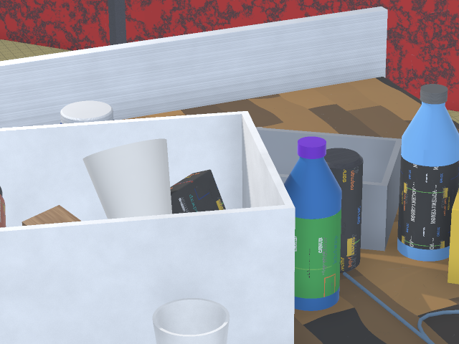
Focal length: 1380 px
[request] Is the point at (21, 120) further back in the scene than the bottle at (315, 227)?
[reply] Yes.
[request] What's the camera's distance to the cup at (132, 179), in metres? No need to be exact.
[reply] 1.4
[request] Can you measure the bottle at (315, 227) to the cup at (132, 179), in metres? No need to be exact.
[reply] 0.2
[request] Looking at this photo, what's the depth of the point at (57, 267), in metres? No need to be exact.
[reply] 1.3
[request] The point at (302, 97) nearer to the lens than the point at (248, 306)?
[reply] No.
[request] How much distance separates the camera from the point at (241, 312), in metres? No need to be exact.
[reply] 1.3
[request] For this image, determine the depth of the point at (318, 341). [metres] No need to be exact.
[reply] 1.4
